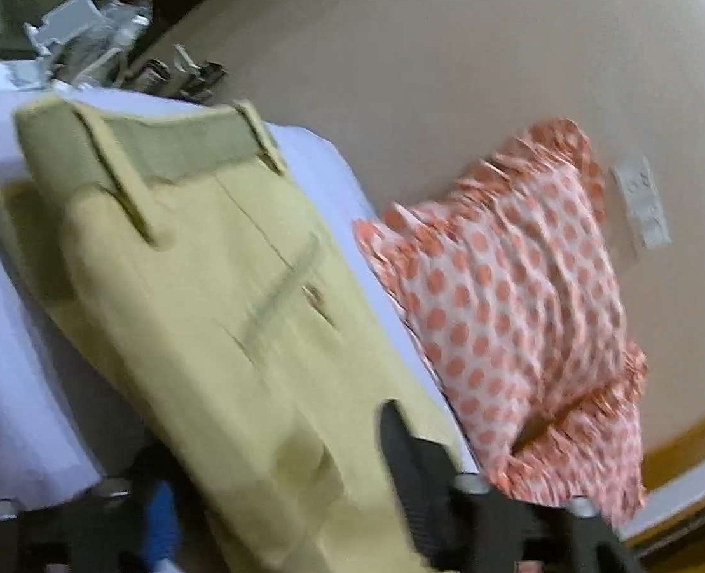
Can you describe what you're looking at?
I see a pair of yellowish-khaki trousers on a pale bluish sheet, with ruffled pink and orange polka-dot pillows against a plain wall and dark gripper parts at the bottom edge.

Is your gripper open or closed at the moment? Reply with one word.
Open

I want to know how far the surface at (534,239) is from the camera. I need it in centimeters. Digits only.
53.3

What depth would a depth sensor at the camera report for the welt pocket slit near (278,294) in centimeters? Digits only.
15.9

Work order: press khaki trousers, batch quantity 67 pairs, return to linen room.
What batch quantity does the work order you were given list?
67 pairs

Estimate depth: the surface at (8,219). I need it in centimeters. Digits only.
7.0

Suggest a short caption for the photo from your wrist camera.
Khaki trousers laid out near frilly polka-dot pillows.

